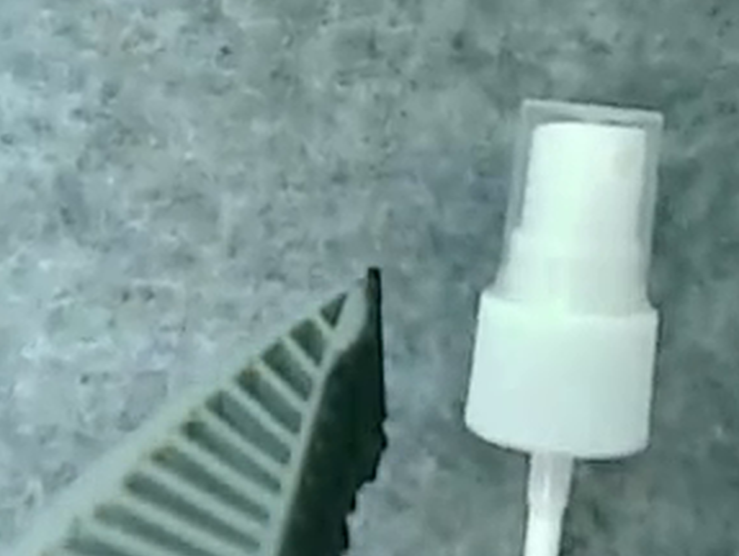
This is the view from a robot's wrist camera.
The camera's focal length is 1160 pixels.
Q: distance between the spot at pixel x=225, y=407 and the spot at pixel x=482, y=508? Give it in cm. About 5.9 centimetres, straight-line.
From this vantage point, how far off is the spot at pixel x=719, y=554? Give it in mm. Its depth is about 160 millimetres.
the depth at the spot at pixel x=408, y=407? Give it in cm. Its depth is about 15.9 centimetres.
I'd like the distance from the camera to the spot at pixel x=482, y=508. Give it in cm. I'd estimate 16.1 centimetres.
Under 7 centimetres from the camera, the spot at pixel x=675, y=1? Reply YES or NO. NO.
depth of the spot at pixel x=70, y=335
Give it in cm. Its depth is about 16.0 centimetres.
